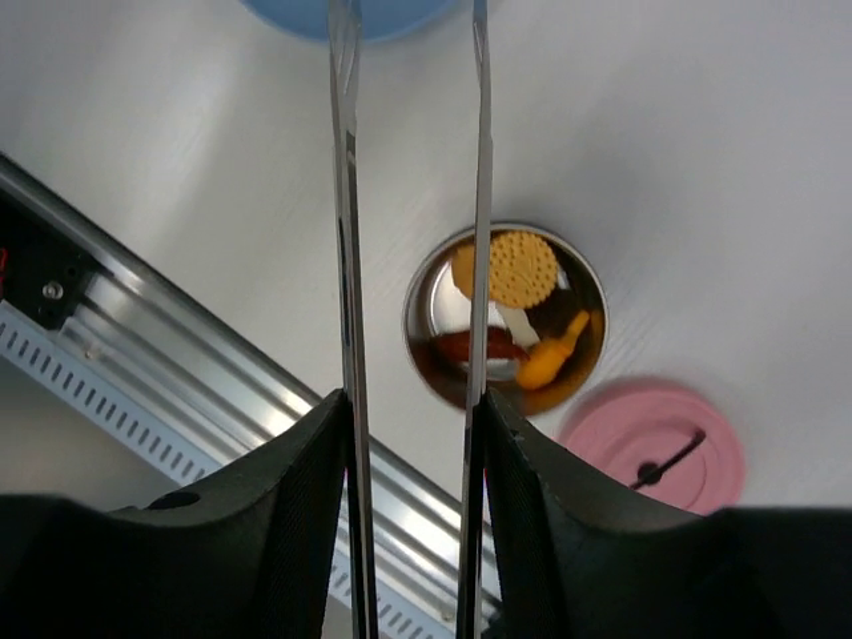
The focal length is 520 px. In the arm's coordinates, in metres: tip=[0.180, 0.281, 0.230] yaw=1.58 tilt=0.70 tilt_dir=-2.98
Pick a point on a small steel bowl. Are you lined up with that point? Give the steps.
Small steel bowl: at (435, 306)
Spot straight below the gripper: (455, 298)
Error right in the image ≈ -0.013 m
Error up in the image ≈ -0.006 m
Image right, in the arm's axes = (cos(yaw), sin(yaw)) = (cos(1.58), sin(1.58)) = (-0.009, 1.000)
Image up, in the arm's axes = (-sin(yaw), cos(yaw)) = (-1.000, -0.009)
Move = error right * image right + error up * image up = -0.013 * (-0.009, 1.000) + (-0.006) * (-1.000, -0.009) = (0.006, -0.013) m
Goal = tip + move = (0.180, 0.281) + (0.006, -0.013) = (0.186, 0.268) m
Distance to move = sqrt(0.006^2 + (-0.013)^2) = 0.014 m
Lined up (within 0.02 m)? 0.014 < 0.02, so yes
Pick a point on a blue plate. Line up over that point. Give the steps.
Blue plate: at (302, 23)
Spot straight below the gripper: (455, 298)
Error right in the image ≈ -0.097 m
Error up in the image ≈ 0.172 m
Image right, in the arm's axes = (cos(yaw), sin(yaw)) = (cos(1.58), sin(1.58)) = (-0.009, 1.000)
Image up, in the arm's axes = (-sin(yaw), cos(yaw)) = (-1.000, -0.009)
Move = error right * image right + error up * image up = -0.097 * (-0.009, 1.000) + 0.172 * (-1.000, -0.009) = (-0.171, -0.099) m
Goal = tip + move = (0.180, 0.281) + (-0.171, -0.099) = (0.009, 0.182) m
Distance to move = sqrt((-0.171)^2 + (-0.099)^2) = 0.198 m
Lined up before the move (within 0.02 m)? 0.198 >= 0.02, so no
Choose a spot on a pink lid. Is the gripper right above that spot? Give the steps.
Pink lid: at (648, 425)
Spot straight below the gripper: (455, 298)
Error right in the image ≈ 0.133 m
Error up in the image ≈ -0.082 m
Image right, in the arm's axes = (cos(yaw), sin(yaw)) = (cos(1.58), sin(1.58)) = (-0.009, 1.000)
Image up, in the arm's axes = (-sin(yaw), cos(yaw)) = (-1.000, -0.009)
Move = error right * image right + error up * image up = 0.133 * (-0.009, 1.000) + (-0.082) * (-1.000, -0.009) = (0.081, 0.134) m
Goal = tip + move = (0.180, 0.281) + (0.081, 0.134) = (0.261, 0.415) m
Distance to move = sqrt(0.081^2 + 0.134^2) = 0.157 m
Lined up (within 0.02 m)? 0.157 >= 0.02, so no
